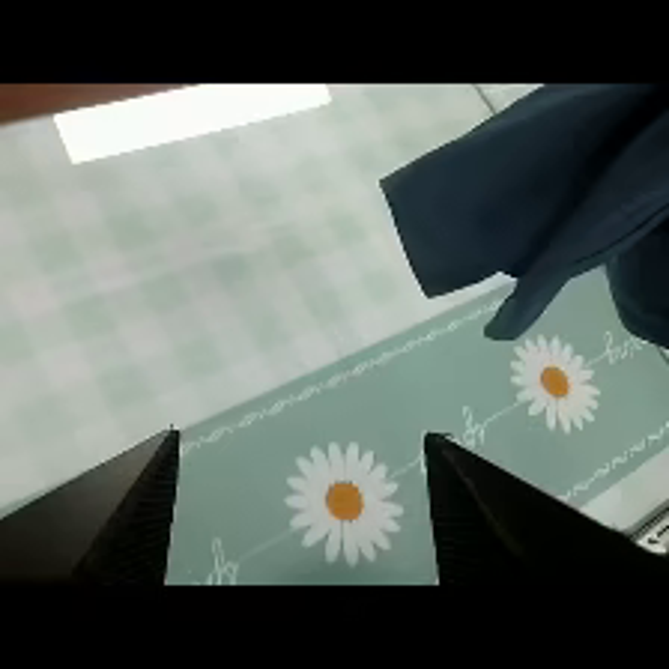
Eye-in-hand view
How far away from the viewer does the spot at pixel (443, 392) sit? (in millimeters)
775mm.

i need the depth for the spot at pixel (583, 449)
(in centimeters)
81.3cm.

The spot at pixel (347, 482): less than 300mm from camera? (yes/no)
No.

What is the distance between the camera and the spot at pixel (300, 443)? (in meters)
0.695m.

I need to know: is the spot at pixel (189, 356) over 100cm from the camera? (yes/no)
No.

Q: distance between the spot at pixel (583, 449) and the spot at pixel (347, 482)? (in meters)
0.297m.

